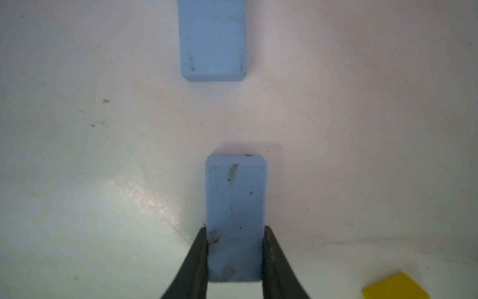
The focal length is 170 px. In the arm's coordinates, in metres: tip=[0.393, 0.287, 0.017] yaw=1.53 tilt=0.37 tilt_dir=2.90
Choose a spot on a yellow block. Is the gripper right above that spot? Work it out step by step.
Yellow block: pixel (399, 287)
Spot straight below the gripper: (234, 239)
Gap right in the picture ≈ 0.104 m
Gap up in the picture ≈ -0.034 m
Picture right, in the arm's axes = (cos(yaw), sin(yaw)) = (cos(1.53), sin(1.53)) = (0.041, 0.999)
Picture up, in the arm's axes = (-sin(yaw), cos(yaw)) = (-0.999, 0.041)
Move = gap right * picture right + gap up * picture up = 0.104 * (0.041, 0.999) + (-0.034) * (-0.999, 0.041) = (0.038, 0.103) m
Target = tip + move = (0.393, 0.287) + (0.038, 0.103) = (0.431, 0.390) m
Distance to move = sqrt(0.038^2 + 0.103^2) = 0.110 m
Lined up (within 0.02 m)? 0.110 >= 0.02, so no
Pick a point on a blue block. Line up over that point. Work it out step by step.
Blue block: pixel (211, 20)
Spot straight below the gripper: (234, 239)
Gap right in the picture ≈ -0.011 m
Gap up in the picture ≈ 0.101 m
Picture right, in the arm's axes = (cos(yaw), sin(yaw)) = (cos(1.53), sin(1.53)) = (0.041, 0.999)
Picture up, in the arm's axes = (-sin(yaw), cos(yaw)) = (-0.999, 0.041)
Move = gap right * picture right + gap up * picture up = -0.011 * (0.041, 0.999) + 0.101 * (-0.999, 0.041) = (-0.101, -0.007) m
Target = tip + move = (0.393, 0.287) + (-0.101, -0.007) = (0.292, 0.280) m
Distance to move = sqrt((-0.101)^2 + (-0.007)^2) = 0.101 m
Already lined up (within 0.02 m)? 0.101 >= 0.02, so no
